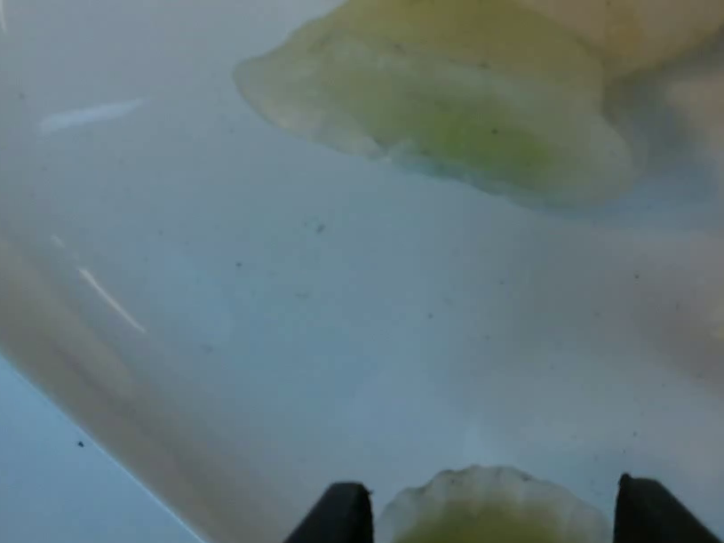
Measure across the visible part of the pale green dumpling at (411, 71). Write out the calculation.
Actual size ≈ 5.3 cm
Endpoints: (289, 39), (612, 126)
Apparent size = √((612 − 289)² + (126 − 39)²) = 335 px
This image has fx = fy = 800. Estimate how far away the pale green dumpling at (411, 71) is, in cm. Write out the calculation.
Depth = focal length × actual size / apparent size = 800 × 5.3 / 335 = 12.7 cm
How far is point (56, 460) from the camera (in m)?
0.194
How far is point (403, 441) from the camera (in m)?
0.163
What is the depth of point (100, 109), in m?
0.163
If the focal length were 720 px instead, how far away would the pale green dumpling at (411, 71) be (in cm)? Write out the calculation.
Depth = focal length × actual size / apparent size = 720 × 5.3 / 335 = 11.4 cm
